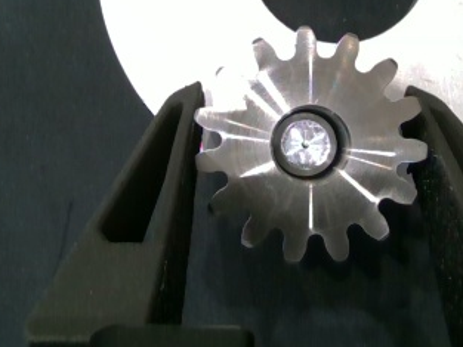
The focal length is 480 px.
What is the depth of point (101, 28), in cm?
14.5
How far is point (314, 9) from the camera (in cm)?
14.3
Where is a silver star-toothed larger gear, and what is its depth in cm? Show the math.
Pixel: (312, 152)
Opposite edges: (242, 235), (384, 60)
Span in pixels = sqrt((384 - 242)^2 + (235 - 60)^2) = 225 px
Actual span ≈ 4.8 cm
Depth = focal length * actual span / span in pixels = 480 * 4.8 / 225 = 10.2 cm
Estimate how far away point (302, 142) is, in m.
0.10
